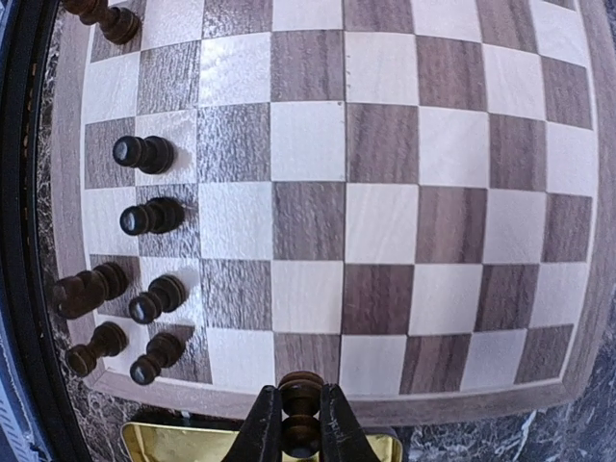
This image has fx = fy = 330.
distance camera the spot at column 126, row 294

about 136 mm

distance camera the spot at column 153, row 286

about 123 mm

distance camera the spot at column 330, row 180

about 121 mm

